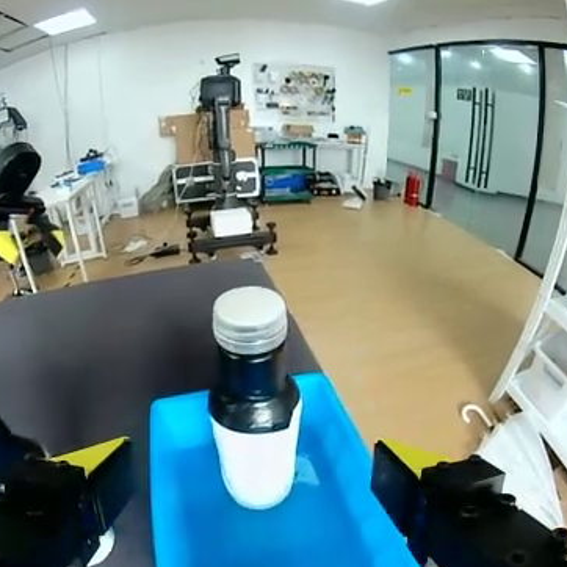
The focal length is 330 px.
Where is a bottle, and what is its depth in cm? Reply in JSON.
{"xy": [252, 397], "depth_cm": 19.1}
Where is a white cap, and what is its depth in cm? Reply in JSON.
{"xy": [249, 314], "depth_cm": 16.9}
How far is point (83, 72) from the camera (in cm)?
261.9
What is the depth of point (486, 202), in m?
2.758
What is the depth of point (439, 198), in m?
3.447
